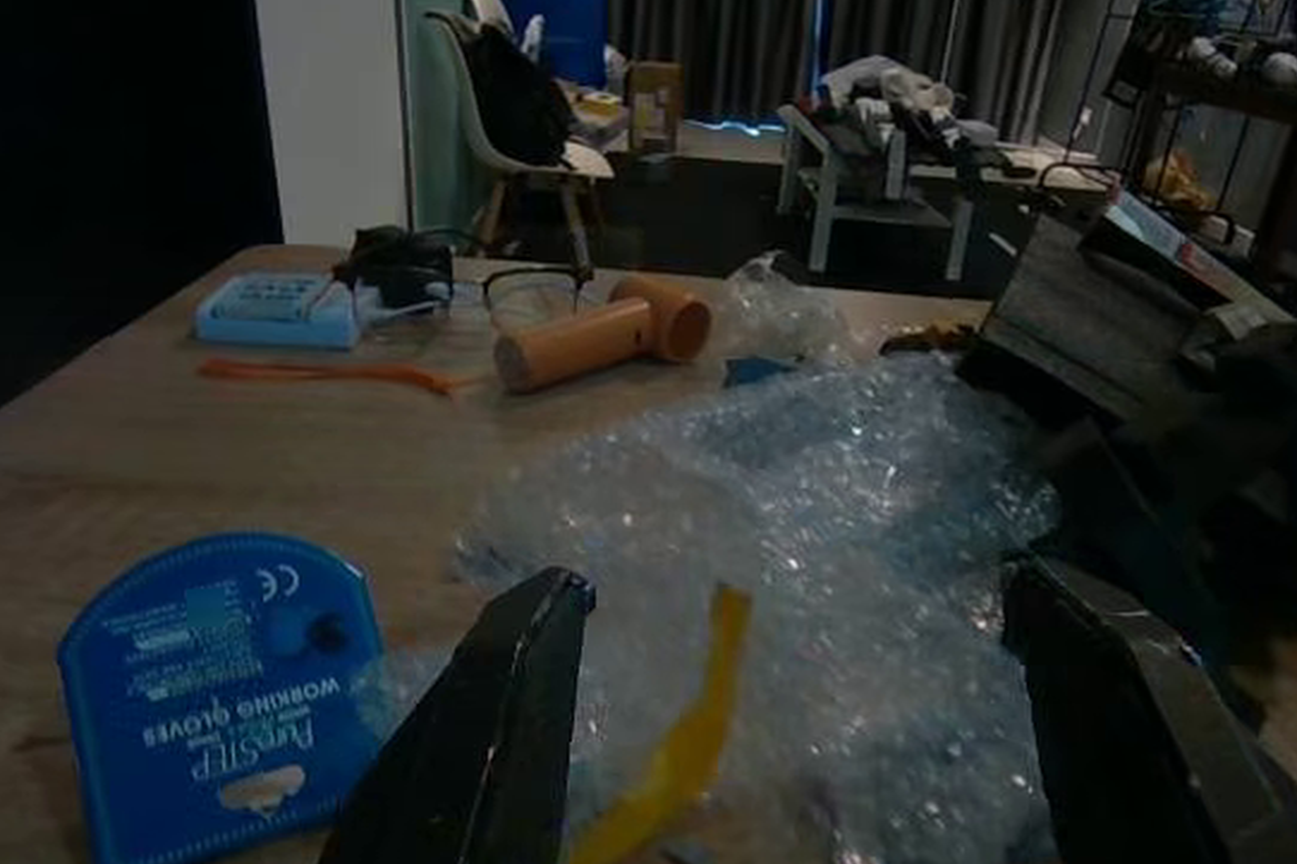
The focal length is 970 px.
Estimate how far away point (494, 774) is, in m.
0.08
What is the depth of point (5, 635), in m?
0.29
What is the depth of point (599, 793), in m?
0.21
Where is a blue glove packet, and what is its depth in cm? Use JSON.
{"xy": [218, 700], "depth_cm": 24.1}
